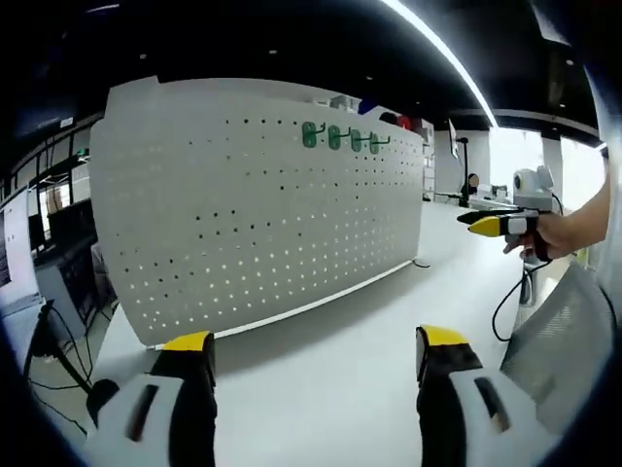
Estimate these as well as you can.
<question>How far is the point at (416, 127) from me, looking through this camera, in centimetres? Just the number.</question>
<answer>399.8</answer>
<question>How far from the camera would you say the upright pegboard seen at (262, 214) is, in centimetres? Just the number.</question>
<answer>29.9</answer>
<question>Which one's further back, the point at (327, 370) or the white table seen at (330, 389)?</question>
<answer>point at (327, 370)</answer>
<question>what depth is the point at (224, 154) at
Give it in centimetres. Just the number.</question>
<answer>24.6</answer>
